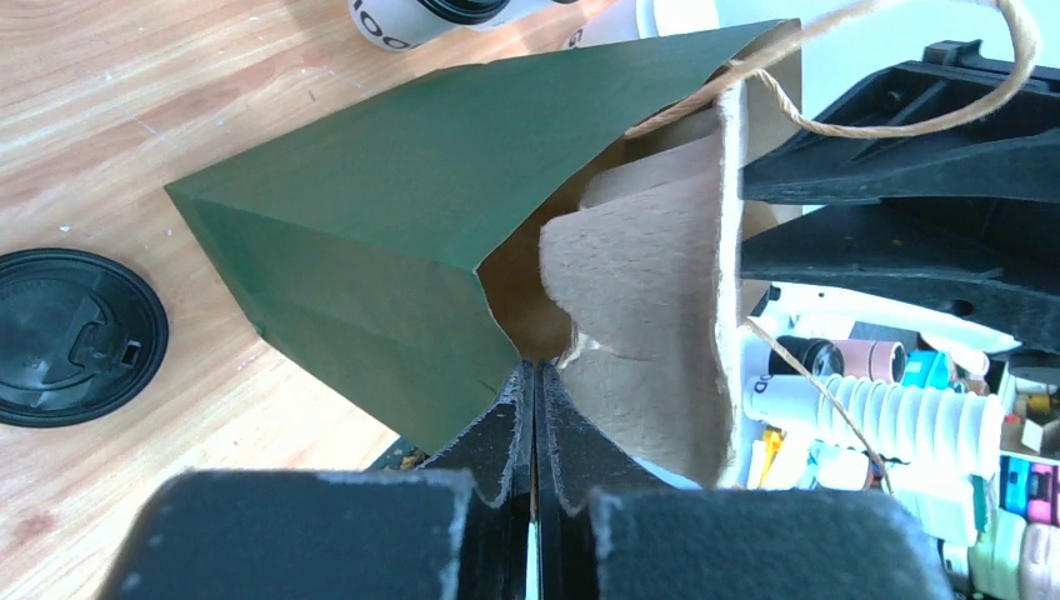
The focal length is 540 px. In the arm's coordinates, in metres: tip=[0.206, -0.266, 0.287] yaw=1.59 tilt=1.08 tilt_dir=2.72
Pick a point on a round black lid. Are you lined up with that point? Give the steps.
Round black lid: pixel (83, 313)
Going straight down, the gripper lands at: (278, 338)
Offset right in the picture ≈ -0.103 m
Offset up in the picture ≈ 0.015 m
Picture right, in the arm's axes = (cos(yaw), sin(yaw)) = (cos(1.59), sin(1.59)) = (-0.019, 1.000)
Picture up, in the arm's axes = (-sin(yaw), cos(yaw)) = (-1.000, -0.019)
Move = offset right × picture right + offset up × picture up = -0.103 × (-0.019, 1.000) + 0.015 × (-1.000, -0.019) = (-0.013, -0.103) m
Goal = tip + move = (0.206, -0.266) + (-0.013, -0.103) = (0.193, -0.369) m
Length of the move = √((-0.013)² + (-0.103)²) = 0.104 m
Lined up (within 0.02 m)? 0.104 ≥ 0.02, so no
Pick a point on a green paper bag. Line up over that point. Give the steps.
Green paper bag: pixel (365, 224)
Going straight down, the gripper lands at: (278, 338)
Offset right in the picture ≈ -0.026 m (measured in the arm's xy plane; from this camera angle, the point appears right of the landing spot)
Offset up in the picture ≈ 0.045 m
Picture right, in the arm's axes = (cos(yaw), sin(yaw)) = (cos(1.59), sin(1.59)) = (-0.019, 1.000)
Picture up, in the arm's axes = (-sin(yaw), cos(yaw)) = (-1.000, -0.019)
Move = offset right × picture right + offset up × picture up = -0.026 × (-0.019, 1.000) + 0.045 × (-1.000, -0.019) = (-0.045, -0.027) m
Goal = tip + move = (0.206, -0.266) + (-0.045, -0.027) = (0.161, -0.293) m
Length of the move = √((-0.045)² + (-0.027)²) = 0.052 m
Already lined up (within 0.02 m)? 0.052 ≥ 0.02, so no
